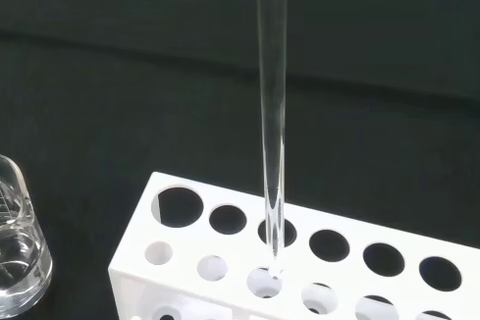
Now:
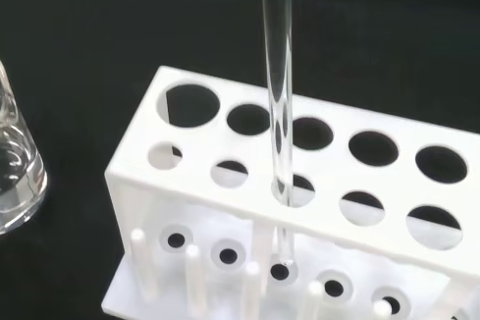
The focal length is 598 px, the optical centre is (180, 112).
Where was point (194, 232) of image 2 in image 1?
[183, 314]
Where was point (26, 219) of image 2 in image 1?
[35, 302]
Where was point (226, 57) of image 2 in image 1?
[209, 150]
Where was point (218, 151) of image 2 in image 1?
[203, 248]
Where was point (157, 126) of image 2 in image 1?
[151, 226]
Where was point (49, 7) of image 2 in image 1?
[53, 103]
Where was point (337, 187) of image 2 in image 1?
[300, 281]
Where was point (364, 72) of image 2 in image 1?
[329, 165]
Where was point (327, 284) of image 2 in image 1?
out of view
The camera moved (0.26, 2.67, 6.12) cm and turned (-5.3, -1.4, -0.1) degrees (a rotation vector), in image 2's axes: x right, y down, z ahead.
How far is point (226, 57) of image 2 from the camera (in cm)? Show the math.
Match in image 1: (209, 150)
Lens distortion: small
Corrected for the turn = (209, 150) rotated by (5.3, 1.4, 0.1) degrees = (224, 95)
Parallax in y = 95 - 57 = 38 px
Pixels from centre = 95 - 112 = -17 px
Depth = (focal length · move down - pixels from centre · move ahead) / parallax = (598 · 2.67 - (-17) · 6.12) / 38 = (1596.66 - (-104.04)) / 38 = 1700.7 / 38 = 44.8 cm
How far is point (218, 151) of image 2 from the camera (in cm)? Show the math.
Match in image 1: (203, 248)
Lens distortion: small
Corrected for the turn = (203, 248) rotated by (5.3, 1.4, 0.1) degrees = (217, 191)
Parallax in y = 191 - 151 = 40 px
Pixels from centre = 191 - 112 = 79 px
Depth = (focal length · move down - pixels from centre · move ahead) / parallax = (598 · 2.67 - 79 · 6.12) / 40 = (1596.66 - 483.48) / 40 = 1113.18 / 40 = 27.8 cm
